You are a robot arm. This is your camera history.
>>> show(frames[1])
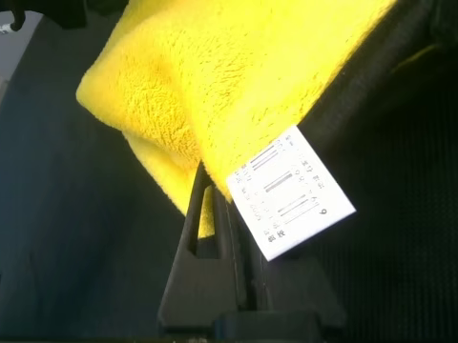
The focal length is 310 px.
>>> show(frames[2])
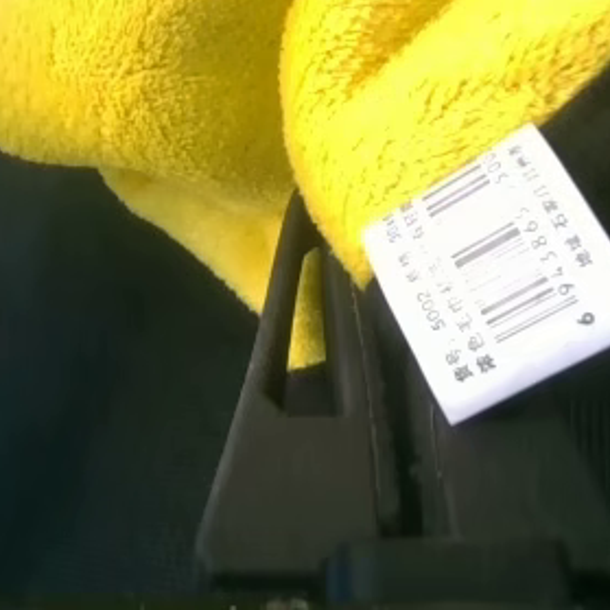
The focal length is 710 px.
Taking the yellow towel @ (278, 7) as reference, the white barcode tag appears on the right side in the photo.
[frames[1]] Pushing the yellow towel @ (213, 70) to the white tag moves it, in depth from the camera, closer
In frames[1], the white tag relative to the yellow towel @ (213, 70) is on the right.
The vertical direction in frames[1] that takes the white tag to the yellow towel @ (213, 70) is up.
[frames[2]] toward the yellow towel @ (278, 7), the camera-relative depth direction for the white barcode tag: farther
